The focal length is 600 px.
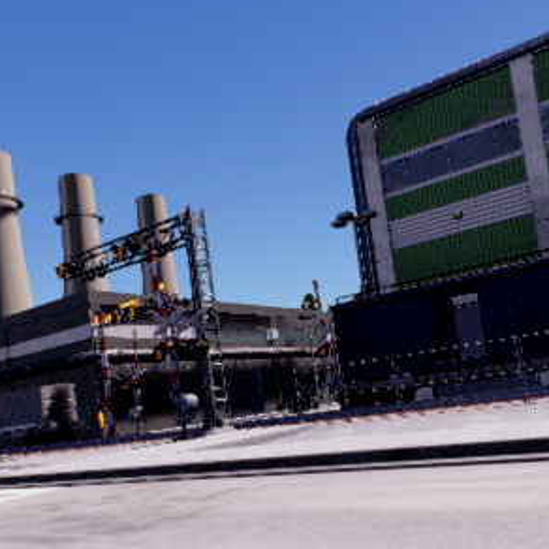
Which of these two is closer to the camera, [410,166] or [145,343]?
[410,166]

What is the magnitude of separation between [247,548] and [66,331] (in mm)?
44476

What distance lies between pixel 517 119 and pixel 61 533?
87.9 ft

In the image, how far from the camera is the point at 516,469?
729cm

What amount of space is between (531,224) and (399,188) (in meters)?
6.96

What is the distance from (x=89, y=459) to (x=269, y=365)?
1707 inches

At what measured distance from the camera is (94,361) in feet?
138

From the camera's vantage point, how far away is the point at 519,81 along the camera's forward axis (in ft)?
92.0

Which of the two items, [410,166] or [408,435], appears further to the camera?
[410,166]

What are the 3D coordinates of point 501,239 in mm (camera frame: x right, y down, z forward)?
(10606, -1496, 27886)

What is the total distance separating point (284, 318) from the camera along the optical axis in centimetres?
6521

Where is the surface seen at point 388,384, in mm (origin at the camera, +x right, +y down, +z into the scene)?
(4898, 4792, 25102)

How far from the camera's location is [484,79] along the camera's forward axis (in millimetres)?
29299

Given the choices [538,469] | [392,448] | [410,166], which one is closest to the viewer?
[538,469]

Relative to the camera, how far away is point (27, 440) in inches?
1601

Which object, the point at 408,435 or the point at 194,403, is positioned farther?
the point at 194,403

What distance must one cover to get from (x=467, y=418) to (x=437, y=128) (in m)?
17.9

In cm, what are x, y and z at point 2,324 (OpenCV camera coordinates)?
(-2246, 448, 5144)

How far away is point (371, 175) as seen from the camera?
32110 millimetres

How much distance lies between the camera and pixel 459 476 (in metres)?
7.32

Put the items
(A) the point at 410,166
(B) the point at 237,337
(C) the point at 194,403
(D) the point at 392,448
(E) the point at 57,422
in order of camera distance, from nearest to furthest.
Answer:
(D) the point at 392,448
(C) the point at 194,403
(A) the point at 410,166
(E) the point at 57,422
(B) the point at 237,337

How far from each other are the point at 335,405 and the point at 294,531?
191 feet

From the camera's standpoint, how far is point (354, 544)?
15.5 ft
